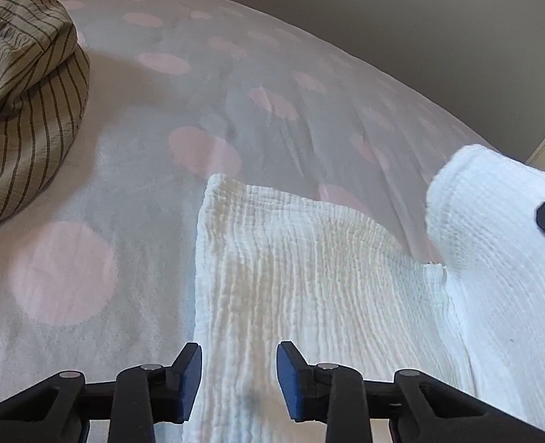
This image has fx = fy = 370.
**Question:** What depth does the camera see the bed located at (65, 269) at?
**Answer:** Looking through the camera, the bed located at (65, 269) is about 203 mm away.

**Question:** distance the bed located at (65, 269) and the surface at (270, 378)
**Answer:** The distance of the bed located at (65, 269) from the surface at (270, 378) is about 145 mm.

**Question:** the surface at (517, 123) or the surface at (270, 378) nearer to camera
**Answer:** In this photo, of the surface at (517, 123) and the surface at (270, 378), the one closer to the camera is the surface at (270, 378).

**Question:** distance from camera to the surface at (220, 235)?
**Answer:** The camera is separated from the surface at (220, 235) by 277 mm.

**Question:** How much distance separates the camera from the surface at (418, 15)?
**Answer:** As far as I can tell, the surface at (418, 15) is 1682 mm from the camera.

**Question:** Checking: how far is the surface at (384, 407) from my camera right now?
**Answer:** The depth of the surface at (384, 407) is 92 mm.

